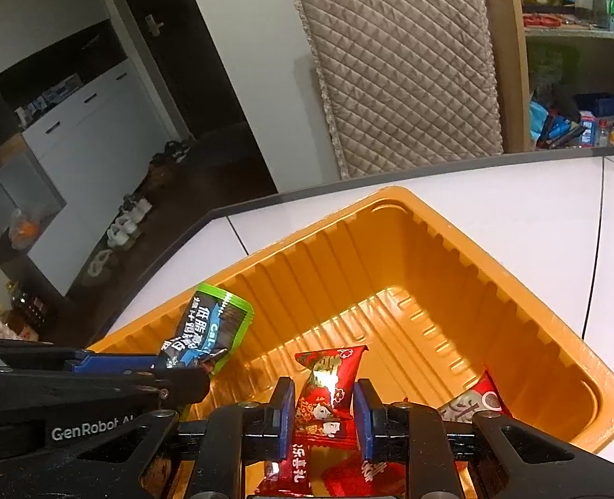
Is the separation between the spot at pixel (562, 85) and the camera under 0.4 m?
No.
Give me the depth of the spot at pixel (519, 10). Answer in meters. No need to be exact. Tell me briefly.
The distance from the camera to the spot at pixel (519, 10) is 0.57 m.
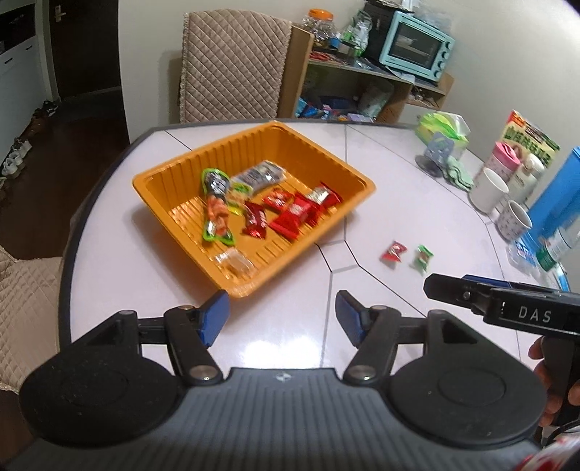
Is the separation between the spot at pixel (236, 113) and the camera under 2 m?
Yes.
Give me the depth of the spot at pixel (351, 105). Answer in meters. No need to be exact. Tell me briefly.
The distance from the camera to the spot at pixel (351, 105) is 1.35 m.
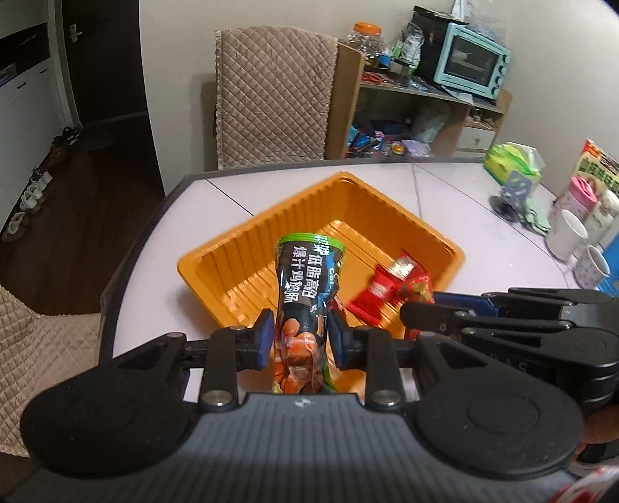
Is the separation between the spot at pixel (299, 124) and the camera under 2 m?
Yes.
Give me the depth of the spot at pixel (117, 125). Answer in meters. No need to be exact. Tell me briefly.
The distance from the camera to the spot at pixel (117, 125) is 2.11 m.
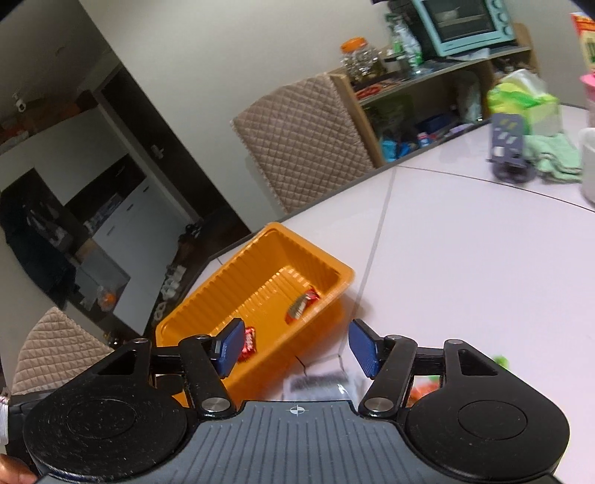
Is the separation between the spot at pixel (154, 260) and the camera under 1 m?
No.
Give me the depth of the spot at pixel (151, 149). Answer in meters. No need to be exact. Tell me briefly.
The distance from the camera to the spot at pixel (151, 149) is 2.66 m.
